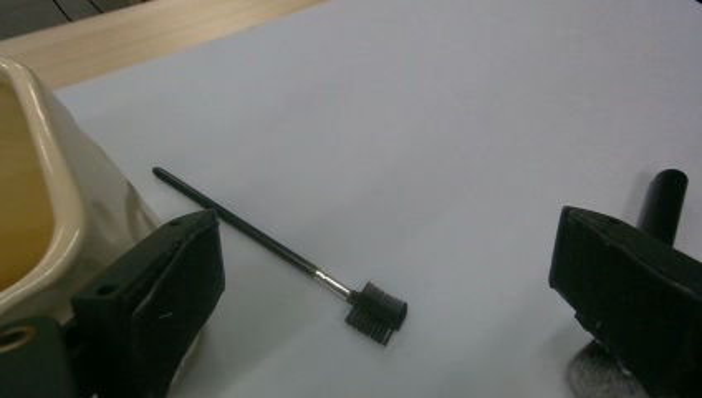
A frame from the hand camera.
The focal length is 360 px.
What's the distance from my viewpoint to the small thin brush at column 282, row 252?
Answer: Looks like 19.0 cm.
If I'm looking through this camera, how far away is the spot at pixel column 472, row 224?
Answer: Around 21.0 cm.
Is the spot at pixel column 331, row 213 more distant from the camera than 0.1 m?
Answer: Yes.
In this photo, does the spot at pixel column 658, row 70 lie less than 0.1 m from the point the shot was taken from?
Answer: No.
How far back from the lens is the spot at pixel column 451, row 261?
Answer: Roughly 19.8 cm.
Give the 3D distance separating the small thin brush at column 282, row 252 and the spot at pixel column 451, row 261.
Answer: 9.2 cm
